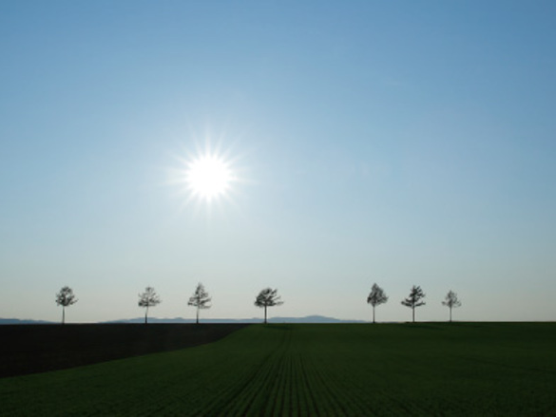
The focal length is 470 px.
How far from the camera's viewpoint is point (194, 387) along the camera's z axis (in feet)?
89.7

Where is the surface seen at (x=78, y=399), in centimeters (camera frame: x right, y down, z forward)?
(-990, 951, 2346)

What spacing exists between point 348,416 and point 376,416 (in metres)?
1.20

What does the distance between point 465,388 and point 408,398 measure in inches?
209

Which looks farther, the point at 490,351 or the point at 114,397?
the point at 490,351

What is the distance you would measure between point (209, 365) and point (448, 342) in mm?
43266

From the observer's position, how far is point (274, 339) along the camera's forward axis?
78.5m

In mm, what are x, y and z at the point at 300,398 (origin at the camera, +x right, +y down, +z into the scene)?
(1143, 9586, 23764)

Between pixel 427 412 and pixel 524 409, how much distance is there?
4.55 metres

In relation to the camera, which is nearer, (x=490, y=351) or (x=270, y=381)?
(x=270, y=381)

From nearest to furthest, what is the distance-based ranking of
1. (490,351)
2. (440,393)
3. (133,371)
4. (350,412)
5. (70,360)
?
(350,412) < (440,393) < (133,371) < (70,360) < (490,351)

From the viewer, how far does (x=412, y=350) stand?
55177mm

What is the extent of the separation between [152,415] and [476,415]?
45.0 feet

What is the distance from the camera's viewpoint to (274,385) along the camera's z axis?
28498mm

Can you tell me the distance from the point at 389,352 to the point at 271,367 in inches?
773

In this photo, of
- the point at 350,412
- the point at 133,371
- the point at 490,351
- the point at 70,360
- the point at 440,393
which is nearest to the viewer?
the point at 350,412

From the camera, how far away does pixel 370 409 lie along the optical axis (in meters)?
21.1

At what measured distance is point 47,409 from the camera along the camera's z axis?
68.5 feet

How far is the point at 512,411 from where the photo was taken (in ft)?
68.3

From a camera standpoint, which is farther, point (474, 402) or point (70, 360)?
point (70, 360)

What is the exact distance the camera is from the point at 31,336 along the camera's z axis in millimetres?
76563

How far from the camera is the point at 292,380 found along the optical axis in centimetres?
3065

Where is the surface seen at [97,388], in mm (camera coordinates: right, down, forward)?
(-10163, 10204, 26633)
